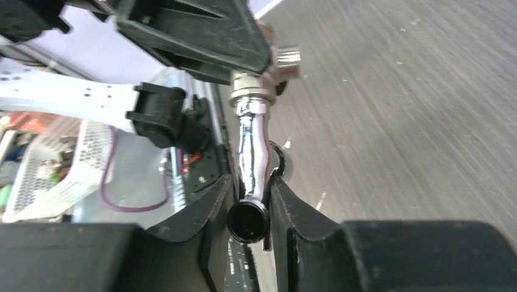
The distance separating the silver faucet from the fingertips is 5 cm.
